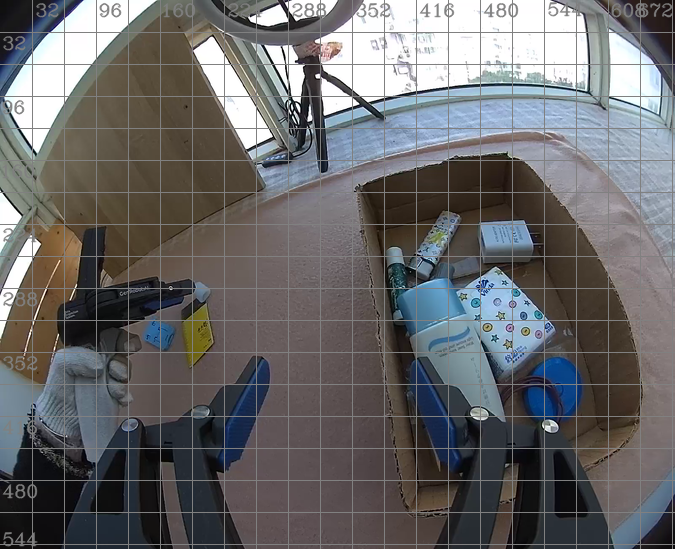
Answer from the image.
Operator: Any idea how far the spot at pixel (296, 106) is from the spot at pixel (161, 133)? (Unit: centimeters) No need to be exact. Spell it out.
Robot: Twenty-five centimetres.
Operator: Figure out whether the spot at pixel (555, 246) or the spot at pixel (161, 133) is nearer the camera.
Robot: The spot at pixel (555, 246).
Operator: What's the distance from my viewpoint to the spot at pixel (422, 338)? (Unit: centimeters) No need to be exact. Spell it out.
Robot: Sixteen centimetres.
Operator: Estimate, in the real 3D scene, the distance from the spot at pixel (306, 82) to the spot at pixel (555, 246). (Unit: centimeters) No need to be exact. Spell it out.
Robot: Forty centimetres.
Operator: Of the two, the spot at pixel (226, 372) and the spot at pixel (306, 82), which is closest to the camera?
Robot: The spot at pixel (226, 372).
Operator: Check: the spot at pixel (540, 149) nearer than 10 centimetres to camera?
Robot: Nope.
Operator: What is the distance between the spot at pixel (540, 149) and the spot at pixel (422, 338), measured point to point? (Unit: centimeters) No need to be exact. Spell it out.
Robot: Thirty-seven centimetres.
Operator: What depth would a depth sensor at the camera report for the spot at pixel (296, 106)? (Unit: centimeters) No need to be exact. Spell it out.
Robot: Thirty-seven centimetres.
